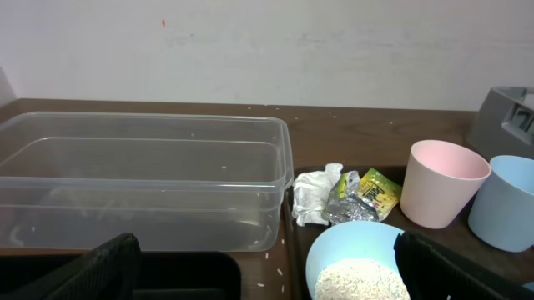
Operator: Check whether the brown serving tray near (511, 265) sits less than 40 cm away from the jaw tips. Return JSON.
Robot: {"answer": true}
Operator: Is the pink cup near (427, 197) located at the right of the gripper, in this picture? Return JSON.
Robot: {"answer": true}
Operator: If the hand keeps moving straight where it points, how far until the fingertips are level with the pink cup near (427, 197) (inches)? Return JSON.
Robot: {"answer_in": 6.5}
